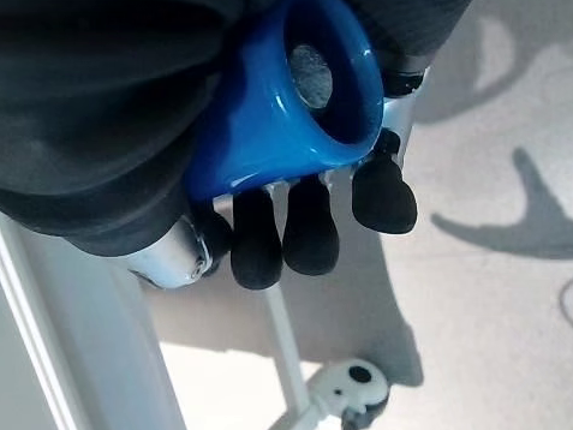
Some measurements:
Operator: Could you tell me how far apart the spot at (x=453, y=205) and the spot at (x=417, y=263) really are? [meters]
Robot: Approximately 0.105 m
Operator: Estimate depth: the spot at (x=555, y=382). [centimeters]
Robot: Approximately 54.1 cm
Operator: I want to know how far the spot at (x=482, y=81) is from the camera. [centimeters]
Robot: Approximately 52.4 cm
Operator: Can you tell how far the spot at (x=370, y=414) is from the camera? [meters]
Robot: Approximately 0.600 m
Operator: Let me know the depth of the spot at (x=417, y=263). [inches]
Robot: Approximately 24.1 in
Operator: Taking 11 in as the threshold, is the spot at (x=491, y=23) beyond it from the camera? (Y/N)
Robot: Y
